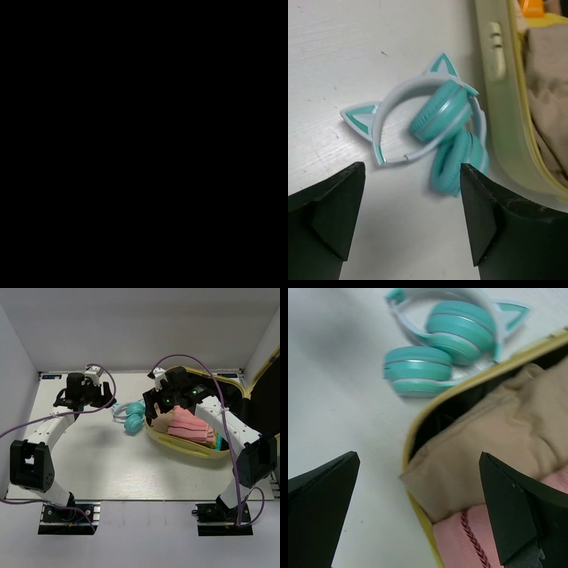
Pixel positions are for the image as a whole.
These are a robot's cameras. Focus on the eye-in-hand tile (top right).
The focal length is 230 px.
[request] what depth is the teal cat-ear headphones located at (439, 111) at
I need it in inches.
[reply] Close to 10.8 in.
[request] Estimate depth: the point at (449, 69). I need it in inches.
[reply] Roughly 12.9 in from the viewpoint.
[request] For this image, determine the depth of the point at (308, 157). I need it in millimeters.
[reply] It's roughly 284 mm from the lens.
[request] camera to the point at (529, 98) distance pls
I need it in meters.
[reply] 0.305 m from the camera.
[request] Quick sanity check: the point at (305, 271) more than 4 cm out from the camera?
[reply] yes
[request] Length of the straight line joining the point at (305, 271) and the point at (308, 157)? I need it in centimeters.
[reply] Close to 23.4 cm.
